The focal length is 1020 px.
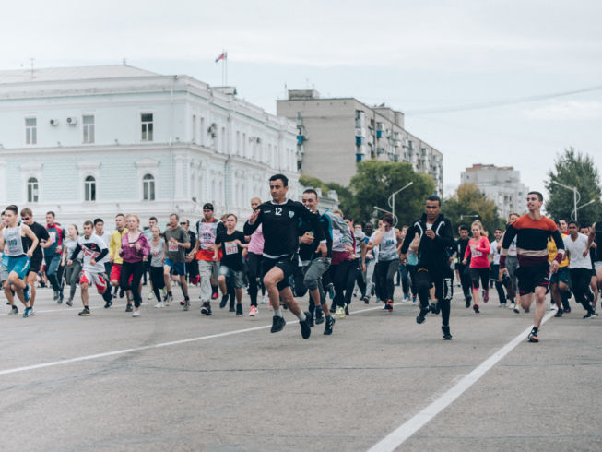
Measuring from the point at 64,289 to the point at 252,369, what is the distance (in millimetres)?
25581

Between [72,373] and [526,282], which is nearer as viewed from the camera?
[72,373]

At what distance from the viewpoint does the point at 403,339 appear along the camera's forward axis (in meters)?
12.8

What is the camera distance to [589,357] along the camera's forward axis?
10.6 meters

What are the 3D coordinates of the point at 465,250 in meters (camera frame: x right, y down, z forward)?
(3.75, 0.56, 23.23)

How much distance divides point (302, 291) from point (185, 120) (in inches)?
2194

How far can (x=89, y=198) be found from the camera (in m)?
69.4

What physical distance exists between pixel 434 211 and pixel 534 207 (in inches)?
50.4

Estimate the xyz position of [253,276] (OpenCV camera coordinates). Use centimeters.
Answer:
(-81, 86, 1750)

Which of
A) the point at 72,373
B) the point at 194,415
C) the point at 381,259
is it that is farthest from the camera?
the point at 381,259

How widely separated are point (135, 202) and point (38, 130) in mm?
8584

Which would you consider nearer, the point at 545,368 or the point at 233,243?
the point at 545,368

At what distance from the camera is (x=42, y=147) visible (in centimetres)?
6951

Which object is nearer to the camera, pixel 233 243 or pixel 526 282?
pixel 526 282

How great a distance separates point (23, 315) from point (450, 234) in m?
8.33

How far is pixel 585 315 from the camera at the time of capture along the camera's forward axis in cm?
1811

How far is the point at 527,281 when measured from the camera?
42.7 ft

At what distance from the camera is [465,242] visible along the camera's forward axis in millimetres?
23858

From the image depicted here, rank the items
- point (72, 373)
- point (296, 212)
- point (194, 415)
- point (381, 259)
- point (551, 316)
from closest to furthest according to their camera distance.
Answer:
1. point (194, 415)
2. point (72, 373)
3. point (296, 212)
4. point (551, 316)
5. point (381, 259)

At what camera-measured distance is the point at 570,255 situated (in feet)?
63.4

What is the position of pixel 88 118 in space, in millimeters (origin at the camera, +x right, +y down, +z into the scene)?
(-14524, -7325, 69382)

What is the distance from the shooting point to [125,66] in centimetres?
7507

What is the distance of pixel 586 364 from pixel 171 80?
60.4 meters
